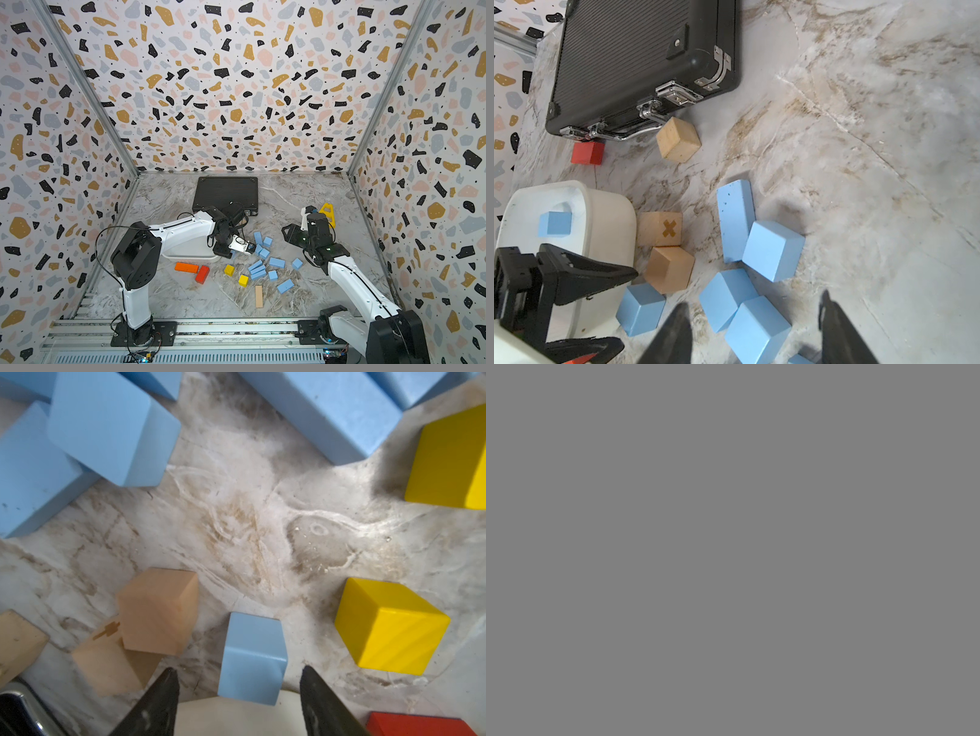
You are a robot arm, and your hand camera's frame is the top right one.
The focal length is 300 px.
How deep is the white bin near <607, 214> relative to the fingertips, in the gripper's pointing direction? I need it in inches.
7.5

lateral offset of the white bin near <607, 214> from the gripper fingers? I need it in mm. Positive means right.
-160

